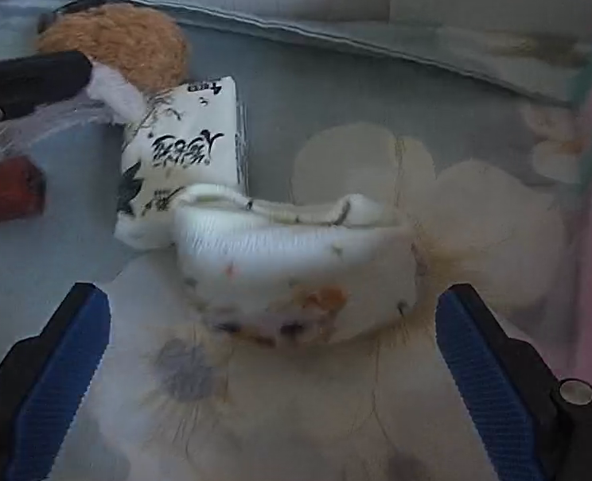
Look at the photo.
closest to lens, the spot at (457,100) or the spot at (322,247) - the spot at (322,247)
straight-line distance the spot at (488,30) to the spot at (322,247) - 13 centimetres
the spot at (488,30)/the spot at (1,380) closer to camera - the spot at (1,380)
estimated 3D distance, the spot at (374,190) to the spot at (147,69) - 9 centimetres
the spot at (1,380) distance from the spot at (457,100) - 18 centimetres
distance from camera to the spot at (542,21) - 17 centimetres
